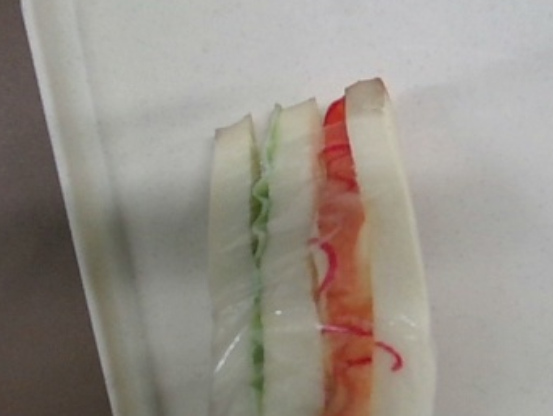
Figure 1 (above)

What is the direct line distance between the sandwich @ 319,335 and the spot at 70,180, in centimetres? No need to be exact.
11 cm.
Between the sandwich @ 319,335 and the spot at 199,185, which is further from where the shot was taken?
The spot at 199,185.
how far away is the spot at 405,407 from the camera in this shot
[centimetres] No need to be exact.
12 cm.
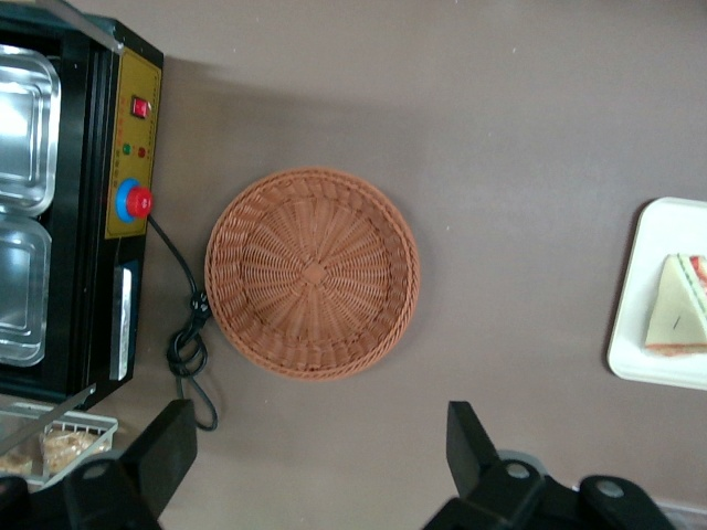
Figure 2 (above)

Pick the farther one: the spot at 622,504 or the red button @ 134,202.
The red button @ 134,202.
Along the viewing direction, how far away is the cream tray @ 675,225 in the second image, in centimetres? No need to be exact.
60 cm.
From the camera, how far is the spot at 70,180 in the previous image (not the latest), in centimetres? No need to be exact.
21 cm.
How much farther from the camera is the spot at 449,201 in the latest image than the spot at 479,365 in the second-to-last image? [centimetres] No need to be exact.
41 cm.
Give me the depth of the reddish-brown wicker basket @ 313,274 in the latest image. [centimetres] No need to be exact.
62 cm.
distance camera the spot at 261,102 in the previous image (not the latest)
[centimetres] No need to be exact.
20 cm.
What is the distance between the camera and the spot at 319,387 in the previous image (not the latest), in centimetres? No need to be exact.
12 cm.
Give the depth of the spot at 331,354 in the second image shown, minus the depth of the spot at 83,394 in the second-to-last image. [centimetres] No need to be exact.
39 cm.
